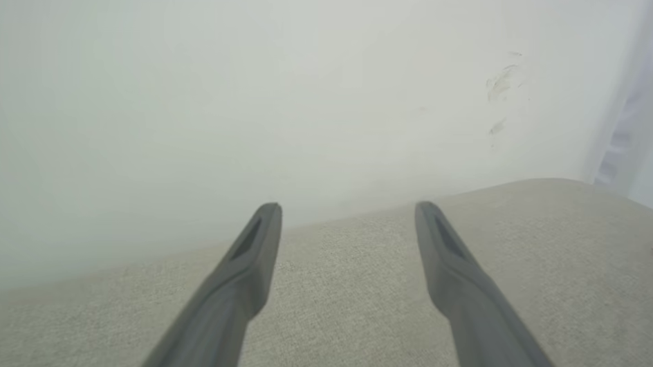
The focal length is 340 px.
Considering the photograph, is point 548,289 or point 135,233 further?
point 135,233

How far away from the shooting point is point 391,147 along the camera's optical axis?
1.942ft

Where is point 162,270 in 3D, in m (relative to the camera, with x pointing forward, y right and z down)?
(0.304, -0.141, 0.075)

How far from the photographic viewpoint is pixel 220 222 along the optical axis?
522mm

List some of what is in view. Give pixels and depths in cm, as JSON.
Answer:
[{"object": "scuffed white wall", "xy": [196, 54], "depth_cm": 42.7}]

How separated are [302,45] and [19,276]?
0.469 meters

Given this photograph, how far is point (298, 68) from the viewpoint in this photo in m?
0.480

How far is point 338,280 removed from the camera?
0.273 m

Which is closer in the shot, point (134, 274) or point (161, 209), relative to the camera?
point (134, 274)

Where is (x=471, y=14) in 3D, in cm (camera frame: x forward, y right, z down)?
(54.6, 24.2, -28.6)

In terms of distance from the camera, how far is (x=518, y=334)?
59 mm

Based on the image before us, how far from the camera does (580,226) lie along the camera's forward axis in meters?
0.350

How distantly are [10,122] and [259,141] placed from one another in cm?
27.0

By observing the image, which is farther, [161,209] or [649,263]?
[161,209]

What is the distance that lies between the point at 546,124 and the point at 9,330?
898 millimetres

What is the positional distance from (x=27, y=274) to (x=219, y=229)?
236 millimetres

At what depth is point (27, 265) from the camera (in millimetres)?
444

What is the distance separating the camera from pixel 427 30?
1.737ft
